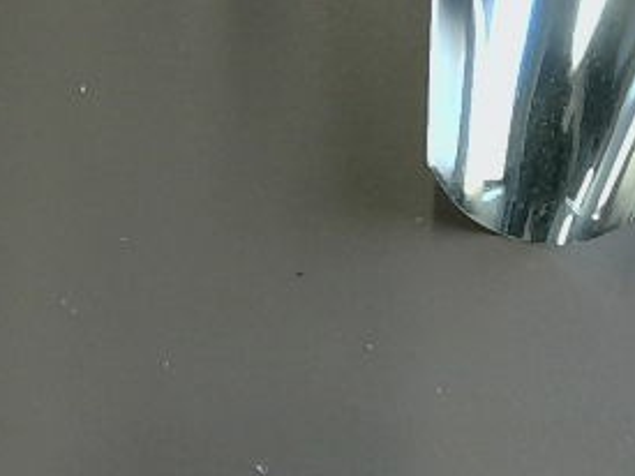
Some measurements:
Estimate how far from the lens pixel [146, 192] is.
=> Pixel [146, 192] sits about 14.6 in away.
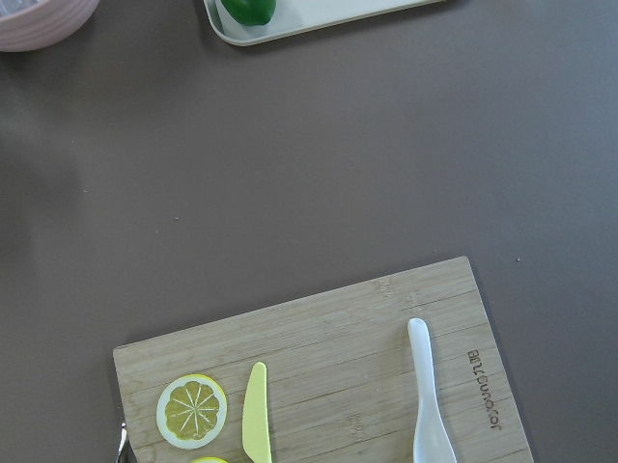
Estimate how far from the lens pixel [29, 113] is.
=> Pixel [29, 113] sits about 17.3 in away.
